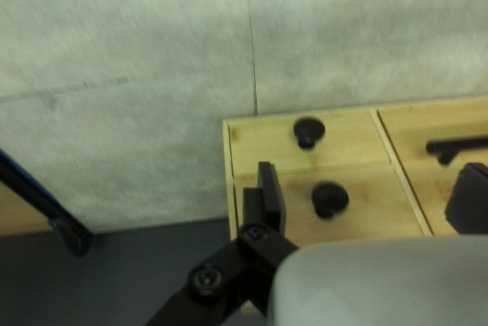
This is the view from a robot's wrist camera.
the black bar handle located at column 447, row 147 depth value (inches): 11.2
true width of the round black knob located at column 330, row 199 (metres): 0.030
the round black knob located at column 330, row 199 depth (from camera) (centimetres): 27.0
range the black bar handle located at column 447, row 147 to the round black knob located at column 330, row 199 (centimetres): 11.8
